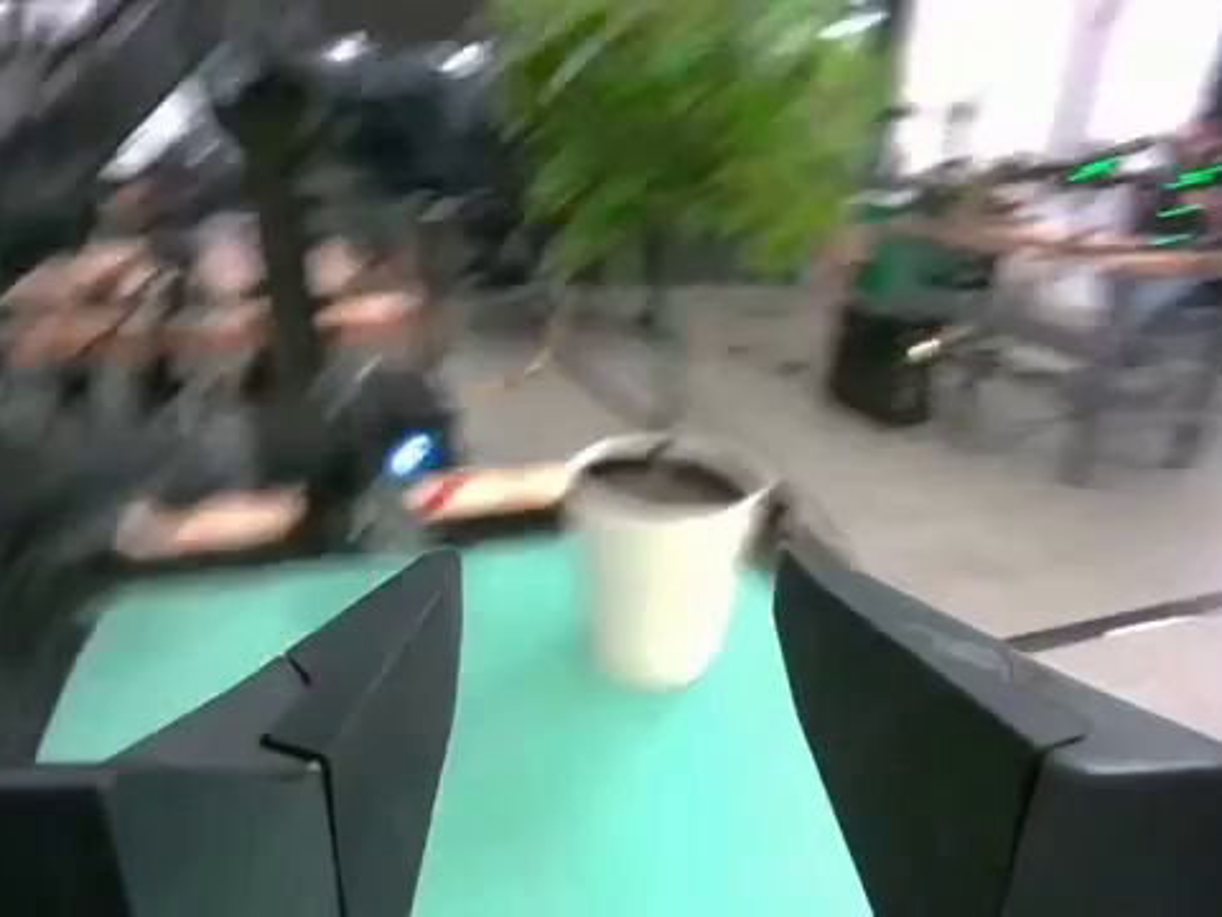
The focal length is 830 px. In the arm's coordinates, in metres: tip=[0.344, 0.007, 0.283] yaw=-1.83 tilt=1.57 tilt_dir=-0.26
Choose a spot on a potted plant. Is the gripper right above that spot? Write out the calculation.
Potted plant: at (686, 110)
Going straight down, the gripper lands: below the image
Offset right in the image ≈ 0.050 m
Offset up in the image ≈ 0.359 m
Image right, in the arm's axes = (cos(yaw), sin(yaw)) = (cos(-1.83), sin(-1.83)) = (-0.256, -0.967)
Image up, in the arm's axes = (-sin(yaw), cos(yaw)) = (0.967, -0.256)
Move = offset right · image right + offset up · image up = 0.050 · (-0.256, -0.967) + 0.359 · (0.967, -0.256) = (0.334, -0.140) m
Goal = tip + move = (0.344, 0.007) + (0.334, -0.140) = (0.678, -0.133) m
Length of the move = √(0.334² + (-0.140)²) = 0.362 m
Lined up (within 0.02 m)? 0.362 ≥ 0.02, so no
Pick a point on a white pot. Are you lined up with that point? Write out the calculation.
White pot: at (663, 551)
Going straight down, the gripper lands: below the image
Offset right in the image ≈ 0.058 m
Offset up in the image ≈ 0.370 m
Image right, in the arm's axes = (cos(yaw), sin(yaw)) = (cos(-1.83), sin(-1.83)) = (-0.256, -0.967)
Image up, in the arm's axes = (-sin(yaw), cos(yaw)) = (0.967, -0.256)
Move = offset right · image right + offset up · image up = 0.058 · (-0.256, -0.967) + 0.370 · (0.967, -0.256) = (0.343, -0.151) m
Goal = tip + move = (0.344, 0.007) + (0.343, -0.151) = (0.687, -0.144) m
Length of the move = √(0.343² + (-0.151)²) = 0.375 m
Lined up (within 0.02 m)? 0.375 ≥ 0.02, so no
